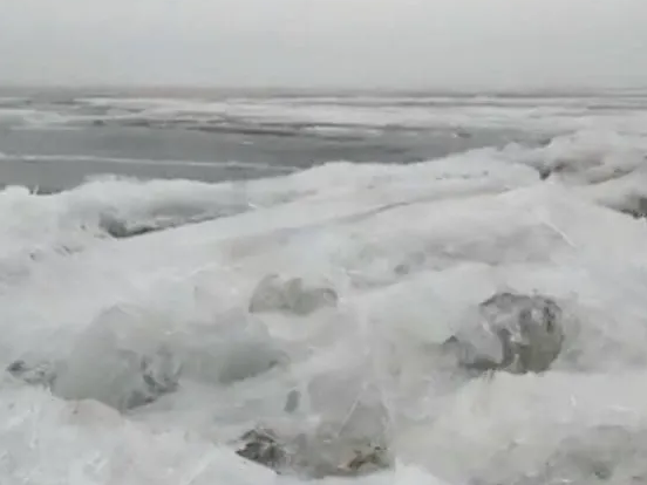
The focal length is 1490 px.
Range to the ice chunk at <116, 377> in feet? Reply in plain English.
16.0 feet or so.
